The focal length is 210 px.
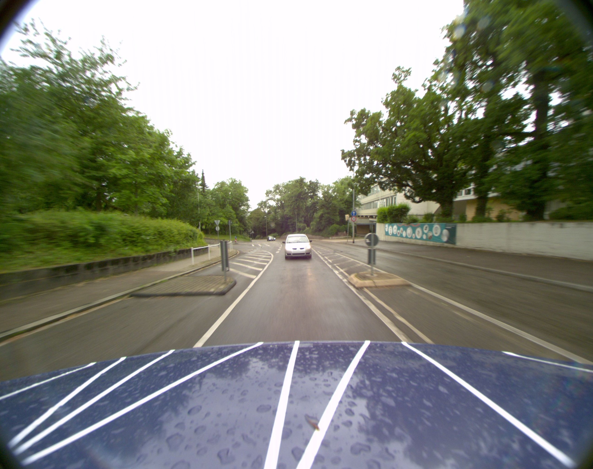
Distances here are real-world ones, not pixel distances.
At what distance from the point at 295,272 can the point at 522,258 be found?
33.9ft

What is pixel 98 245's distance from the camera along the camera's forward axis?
7537 mm

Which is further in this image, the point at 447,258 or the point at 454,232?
the point at 454,232

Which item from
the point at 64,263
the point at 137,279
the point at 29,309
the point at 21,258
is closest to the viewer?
the point at 29,309

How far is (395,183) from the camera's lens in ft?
57.3

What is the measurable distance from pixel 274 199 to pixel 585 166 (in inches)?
2494

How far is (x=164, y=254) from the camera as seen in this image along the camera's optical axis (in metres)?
10.9

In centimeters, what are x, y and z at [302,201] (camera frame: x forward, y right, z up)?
(4905, 109, 839)

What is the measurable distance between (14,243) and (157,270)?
4.48 m

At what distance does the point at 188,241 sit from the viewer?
49.0 ft

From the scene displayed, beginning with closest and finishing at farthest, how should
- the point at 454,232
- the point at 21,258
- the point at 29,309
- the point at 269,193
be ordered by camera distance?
the point at 29,309 → the point at 21,258 → the point at 454,232 → the point at 269,193

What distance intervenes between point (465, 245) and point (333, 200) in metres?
30.6

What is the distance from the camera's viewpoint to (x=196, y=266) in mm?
10800

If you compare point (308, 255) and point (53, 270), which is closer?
point (53, 270)

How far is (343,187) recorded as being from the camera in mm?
42180

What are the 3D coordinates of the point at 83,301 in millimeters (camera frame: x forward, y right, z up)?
(5348, -5491, -1652)

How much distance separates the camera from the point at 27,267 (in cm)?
564

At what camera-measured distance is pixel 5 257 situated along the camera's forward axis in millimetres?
5462

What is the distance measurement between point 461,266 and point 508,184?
5115 millimetres

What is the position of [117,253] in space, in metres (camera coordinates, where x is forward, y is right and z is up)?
(8.25, -7.14, -0.65)

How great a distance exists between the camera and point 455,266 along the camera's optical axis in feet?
27.4

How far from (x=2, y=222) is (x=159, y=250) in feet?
18.1

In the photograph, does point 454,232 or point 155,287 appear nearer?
point 155,287
